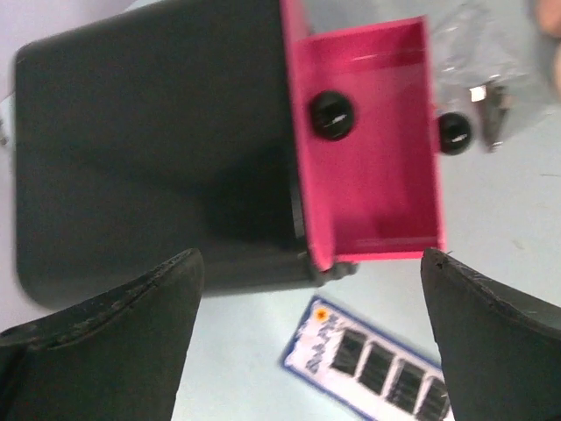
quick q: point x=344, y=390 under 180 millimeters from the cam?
No
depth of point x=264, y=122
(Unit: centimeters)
20.3 centimeters
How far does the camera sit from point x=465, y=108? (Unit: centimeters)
33.6 centimeters
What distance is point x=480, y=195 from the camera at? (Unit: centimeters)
32.5 centimeters
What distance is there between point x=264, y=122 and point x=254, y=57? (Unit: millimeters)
39 millimeters
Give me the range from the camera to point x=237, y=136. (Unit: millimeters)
207 millimeters
